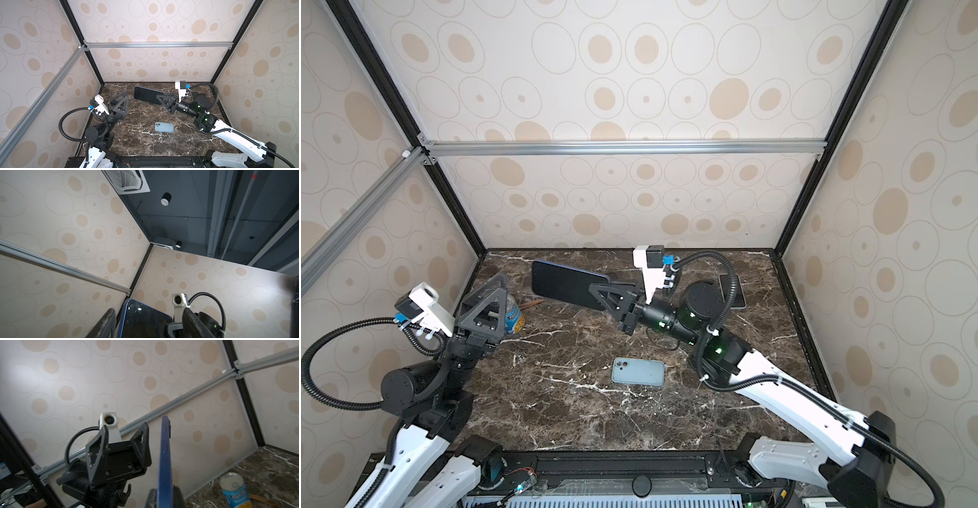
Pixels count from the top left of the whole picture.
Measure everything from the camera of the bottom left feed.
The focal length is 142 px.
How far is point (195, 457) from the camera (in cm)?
75.4
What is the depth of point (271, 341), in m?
0.543
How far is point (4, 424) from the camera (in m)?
0.539
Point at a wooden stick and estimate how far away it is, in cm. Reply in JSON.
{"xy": [262, 499], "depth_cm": 51.7}
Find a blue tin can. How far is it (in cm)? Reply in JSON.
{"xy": [236, 495], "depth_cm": 48.1}
